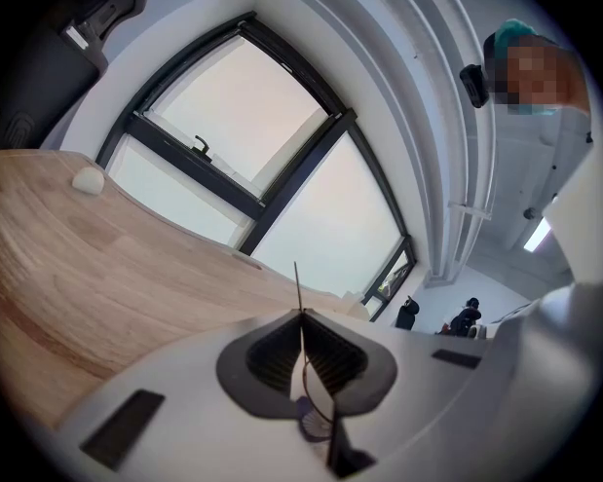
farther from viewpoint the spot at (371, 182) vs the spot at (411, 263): The spot at (411, 263).
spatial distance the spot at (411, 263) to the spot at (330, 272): 177.4 cm.
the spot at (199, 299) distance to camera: 19.7 cm.
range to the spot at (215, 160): 60.0 cm.
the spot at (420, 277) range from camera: 199.1 cm.
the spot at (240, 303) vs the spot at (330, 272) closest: The spot at (240, 303).
